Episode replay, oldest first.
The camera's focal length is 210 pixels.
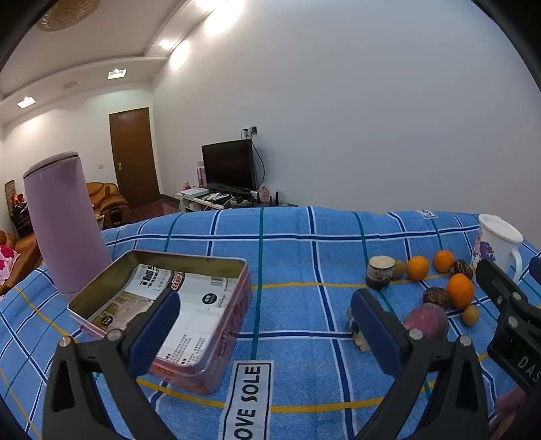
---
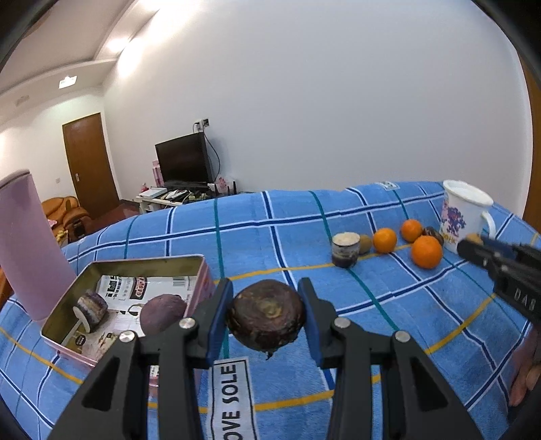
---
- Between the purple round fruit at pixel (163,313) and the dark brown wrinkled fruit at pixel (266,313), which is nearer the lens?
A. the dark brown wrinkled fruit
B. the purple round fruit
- A.
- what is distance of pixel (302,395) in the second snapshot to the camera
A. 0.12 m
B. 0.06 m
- A.
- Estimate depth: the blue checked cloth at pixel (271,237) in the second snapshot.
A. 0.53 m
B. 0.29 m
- B.
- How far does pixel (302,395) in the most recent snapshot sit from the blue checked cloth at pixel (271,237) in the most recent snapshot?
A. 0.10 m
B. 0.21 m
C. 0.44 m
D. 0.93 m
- B.
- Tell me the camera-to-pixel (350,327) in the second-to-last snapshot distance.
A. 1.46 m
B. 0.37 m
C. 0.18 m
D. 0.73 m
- C.
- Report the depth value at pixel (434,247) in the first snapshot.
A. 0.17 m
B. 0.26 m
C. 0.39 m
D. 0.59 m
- B.
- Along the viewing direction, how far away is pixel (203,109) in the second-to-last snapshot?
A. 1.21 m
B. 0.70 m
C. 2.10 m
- C.
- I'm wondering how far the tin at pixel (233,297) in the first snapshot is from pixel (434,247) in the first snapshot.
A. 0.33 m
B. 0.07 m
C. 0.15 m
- A.
